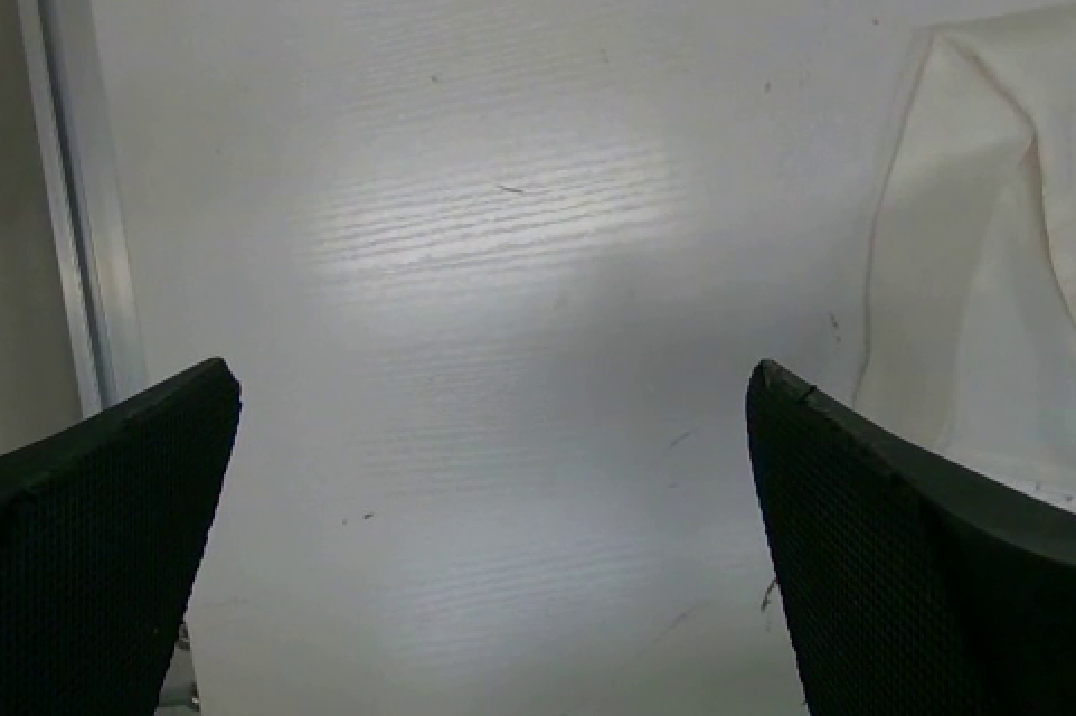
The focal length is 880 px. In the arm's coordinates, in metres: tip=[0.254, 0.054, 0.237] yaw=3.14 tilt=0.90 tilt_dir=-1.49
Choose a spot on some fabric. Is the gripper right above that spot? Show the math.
Fabric: pixel (1054, 278)
Spot straight below the gripper: (563, 321)
Offset right in the image ~ 0.200 m
Offset up in the image ~ 0.019 m
Image right, in the arm's axes = (cos(yaw), sin(yaw)) = (cos(3.14), sin(3.14)) = (-1.000, 0.002)
Image up, in the arm's axes = (-sin(yaw), cos(yaw)) = (-0.002, -1.000)
Move = offset right * image right + offset up * image up = 0.200 * (-1.000, 0.002) + 0.019 * (-0.002, -1.000) = (-0.200, -0.019) m
New position = tip + move = (0.254, 0.054) + (-0.200, -0.019) = (0.054, 0.035) m
Distance to move = sqrt((-0.200)**2 + (-0.019)**2) = 0.201 m
Lined up (within 0.02 m)? 0.201 >= 0.02, so no
